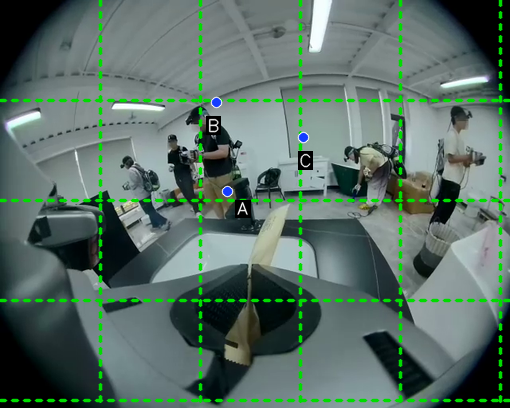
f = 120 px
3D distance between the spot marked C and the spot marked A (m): 2.4
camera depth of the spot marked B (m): 2.5
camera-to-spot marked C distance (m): 2.5
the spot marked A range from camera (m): 1.4
